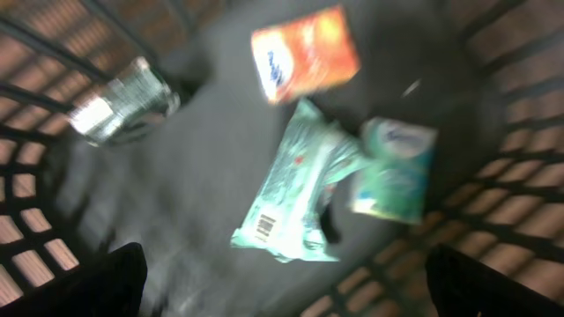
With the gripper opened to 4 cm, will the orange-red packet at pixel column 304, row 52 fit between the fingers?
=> No
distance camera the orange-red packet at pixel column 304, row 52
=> 21.8 cm
